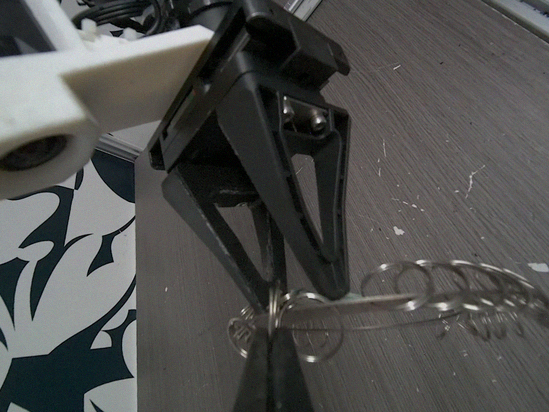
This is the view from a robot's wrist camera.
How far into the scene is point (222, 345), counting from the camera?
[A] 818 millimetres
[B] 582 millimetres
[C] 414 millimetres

[C] 414 millimetres

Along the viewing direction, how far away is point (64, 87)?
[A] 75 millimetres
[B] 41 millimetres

[A] 75 millimetres

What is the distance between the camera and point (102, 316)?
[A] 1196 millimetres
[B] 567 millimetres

[B] 567 millimetres

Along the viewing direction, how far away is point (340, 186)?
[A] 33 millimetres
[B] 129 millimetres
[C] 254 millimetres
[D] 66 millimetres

[B] 129 millimetres

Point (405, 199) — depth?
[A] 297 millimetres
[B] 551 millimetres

[A] 297 millimetres

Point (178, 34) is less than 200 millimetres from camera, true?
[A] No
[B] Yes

[B] Yes

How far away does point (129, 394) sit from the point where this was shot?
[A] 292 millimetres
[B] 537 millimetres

[B] 537 millimetres

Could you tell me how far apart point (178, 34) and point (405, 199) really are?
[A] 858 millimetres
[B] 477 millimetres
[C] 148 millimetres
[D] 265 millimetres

[D] 265 millimetres

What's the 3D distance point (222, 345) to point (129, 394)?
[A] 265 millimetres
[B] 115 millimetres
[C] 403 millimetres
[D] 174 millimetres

[A] 265 millimetres

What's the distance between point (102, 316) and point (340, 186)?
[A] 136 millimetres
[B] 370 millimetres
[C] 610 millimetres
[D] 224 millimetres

[C] 610 millimetres

